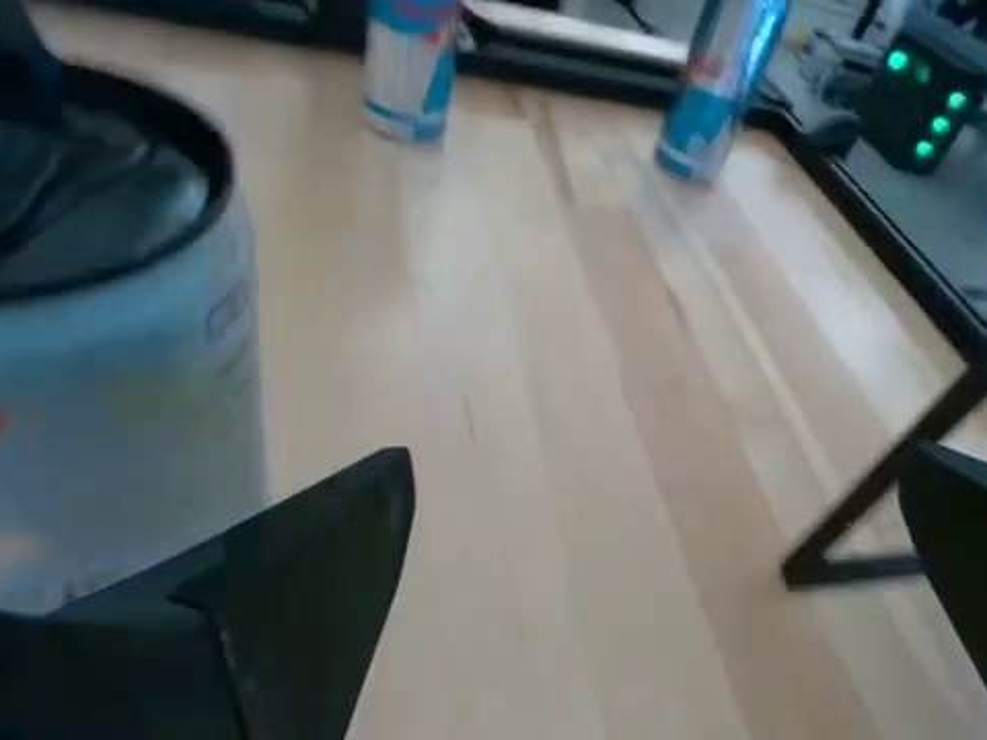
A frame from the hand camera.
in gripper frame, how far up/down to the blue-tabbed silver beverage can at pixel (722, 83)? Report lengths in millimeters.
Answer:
Move 77 mm up.
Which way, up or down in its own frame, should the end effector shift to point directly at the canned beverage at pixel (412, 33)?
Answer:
Move up.
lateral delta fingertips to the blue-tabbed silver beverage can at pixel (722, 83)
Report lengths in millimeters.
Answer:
Estimate: 78 mm right.
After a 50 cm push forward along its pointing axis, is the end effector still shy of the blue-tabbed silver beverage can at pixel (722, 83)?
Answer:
No.
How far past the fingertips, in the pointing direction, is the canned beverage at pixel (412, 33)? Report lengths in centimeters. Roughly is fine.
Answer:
Close to 32 cm.
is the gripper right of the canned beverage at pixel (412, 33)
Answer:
Yes.
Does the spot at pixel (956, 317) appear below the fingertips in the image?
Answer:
No.
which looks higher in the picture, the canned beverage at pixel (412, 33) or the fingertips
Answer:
In the picture, the canned beverage at pixel (412, 33) appears higher than the fingertips.
